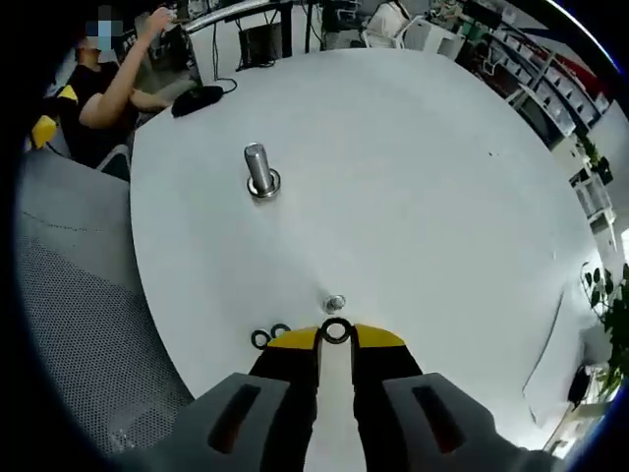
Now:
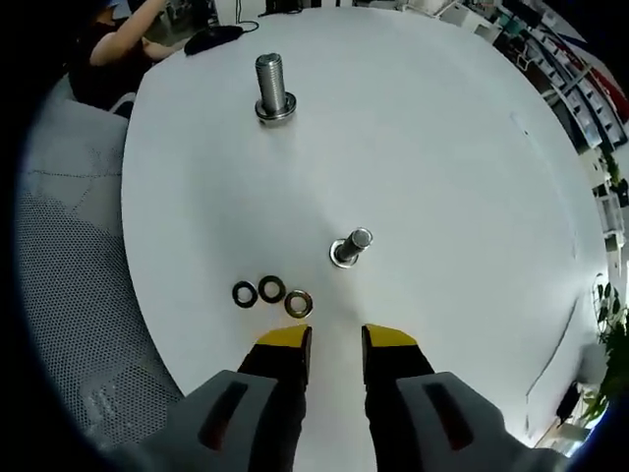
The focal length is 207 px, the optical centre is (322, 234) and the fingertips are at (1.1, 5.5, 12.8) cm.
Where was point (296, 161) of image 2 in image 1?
[287, 232]
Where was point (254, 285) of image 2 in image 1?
[267, 332]
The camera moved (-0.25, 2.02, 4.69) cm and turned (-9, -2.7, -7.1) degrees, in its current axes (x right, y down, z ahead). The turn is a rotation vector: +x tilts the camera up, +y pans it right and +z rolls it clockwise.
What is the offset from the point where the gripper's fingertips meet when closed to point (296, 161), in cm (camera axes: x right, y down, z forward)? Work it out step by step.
Same point in image 1: (287, 232)
Lens distortion: too large to triangulate
Estimated depth ~ 16.2 cm
Right of the camera ~ -2.1 cm
Down from the camera ~ -6.0 cm
Offset = (right, down, depth) - fingertips = (-2.1, -6.0, 16.2) - (1.1, 5.5, 12.8) = (-3.2, -11.5, 3.4) cm
Is that point where the fingertips would close? no
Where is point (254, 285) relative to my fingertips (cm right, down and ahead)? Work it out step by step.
Same point in image 1: (267, 332)
Lens distortion: too large to triangulate
Estimated depth ~ 14.1 cm
Right of the camera ~ -4.9 cm
Down from the camera ~ 3.7 cm
Offset = (right, down, depth) - fingertips = (-4.9, 3.7, 14.1) - (1.1, 5.5, 12.8) = (-6.0, -1.8, 1.3) cm
Is that point where the fingertips would close? no
